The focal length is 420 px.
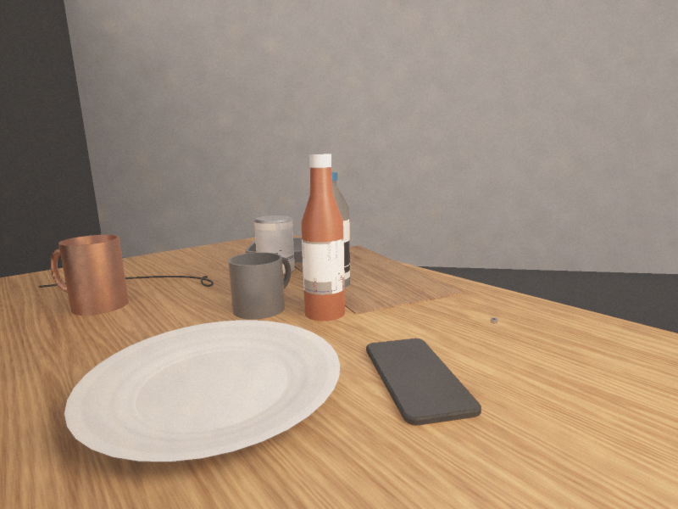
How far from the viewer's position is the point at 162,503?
0.953 ft

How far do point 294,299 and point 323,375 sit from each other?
10.84 inches

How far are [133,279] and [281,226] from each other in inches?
12.21

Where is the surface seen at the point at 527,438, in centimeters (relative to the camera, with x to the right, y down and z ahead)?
(15.7, 15.3, 34.8)

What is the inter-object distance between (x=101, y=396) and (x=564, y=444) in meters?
0.415

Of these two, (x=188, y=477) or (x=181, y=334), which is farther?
(x=181, y=334)

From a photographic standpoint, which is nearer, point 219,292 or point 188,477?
point 188,477

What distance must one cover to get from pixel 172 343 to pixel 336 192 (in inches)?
13.67

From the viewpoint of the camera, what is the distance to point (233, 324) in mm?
544

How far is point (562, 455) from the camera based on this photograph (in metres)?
0.328

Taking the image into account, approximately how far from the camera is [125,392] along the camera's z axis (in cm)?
41.3

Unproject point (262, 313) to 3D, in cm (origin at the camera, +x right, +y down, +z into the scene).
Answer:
(-11.1, 8.6, 60.6)

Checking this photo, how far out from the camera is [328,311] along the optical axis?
592 millimetres

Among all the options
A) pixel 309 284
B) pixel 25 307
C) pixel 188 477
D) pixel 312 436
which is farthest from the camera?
pixel 25 307

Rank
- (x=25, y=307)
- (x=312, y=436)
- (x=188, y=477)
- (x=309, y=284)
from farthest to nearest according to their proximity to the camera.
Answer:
(x=25, y=307), (x=309, y=284), (x=312, y=436), (x=188, y=477)

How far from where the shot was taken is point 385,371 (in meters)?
0.442

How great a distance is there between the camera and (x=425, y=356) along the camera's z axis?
1.543 feet

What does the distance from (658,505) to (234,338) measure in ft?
1.397

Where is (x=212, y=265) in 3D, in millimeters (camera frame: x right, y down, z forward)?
(-275, 23, 903)

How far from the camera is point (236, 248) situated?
1049 millimetres

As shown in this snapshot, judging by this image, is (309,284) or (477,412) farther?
(309,284)

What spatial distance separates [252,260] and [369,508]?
0.441 m

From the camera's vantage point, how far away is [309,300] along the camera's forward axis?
59.6cm
